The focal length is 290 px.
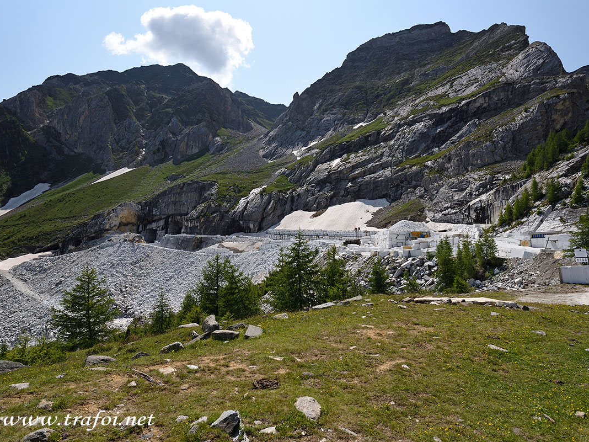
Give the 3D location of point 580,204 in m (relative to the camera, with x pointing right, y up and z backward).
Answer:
(47.40, 2.65, -46.56)

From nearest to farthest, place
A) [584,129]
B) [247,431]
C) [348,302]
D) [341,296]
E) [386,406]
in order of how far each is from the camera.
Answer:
[247,431] → [386,406] → [348,302] → [341,296] → [584,129]

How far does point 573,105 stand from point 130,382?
114 meters

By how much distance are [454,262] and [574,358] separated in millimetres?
18536

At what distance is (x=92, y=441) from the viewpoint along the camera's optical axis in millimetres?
5542

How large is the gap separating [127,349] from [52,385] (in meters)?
5.52

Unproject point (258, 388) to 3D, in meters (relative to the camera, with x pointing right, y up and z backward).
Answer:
(-0.99, -4.72, -8.04)

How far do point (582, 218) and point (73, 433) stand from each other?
40.3 meters

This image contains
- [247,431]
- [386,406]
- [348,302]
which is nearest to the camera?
[247,431]

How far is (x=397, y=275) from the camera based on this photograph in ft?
110

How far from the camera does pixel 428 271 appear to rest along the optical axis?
31834mm

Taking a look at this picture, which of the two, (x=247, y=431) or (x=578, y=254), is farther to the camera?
(x=578, y=254)

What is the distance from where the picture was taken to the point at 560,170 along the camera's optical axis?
57856 millimetres

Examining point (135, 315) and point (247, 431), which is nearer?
point (247, 431)

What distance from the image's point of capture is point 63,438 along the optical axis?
5659 mm

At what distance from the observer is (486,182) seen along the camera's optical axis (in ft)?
250

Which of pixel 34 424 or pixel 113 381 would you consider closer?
pixel 34 424

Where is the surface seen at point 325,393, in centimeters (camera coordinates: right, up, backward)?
(84, -469, -774)

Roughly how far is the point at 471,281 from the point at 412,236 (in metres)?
25.5

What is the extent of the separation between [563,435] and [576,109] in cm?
10790

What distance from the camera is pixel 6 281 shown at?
219 ft

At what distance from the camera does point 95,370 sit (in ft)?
30.7

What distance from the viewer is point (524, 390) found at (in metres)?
8.08
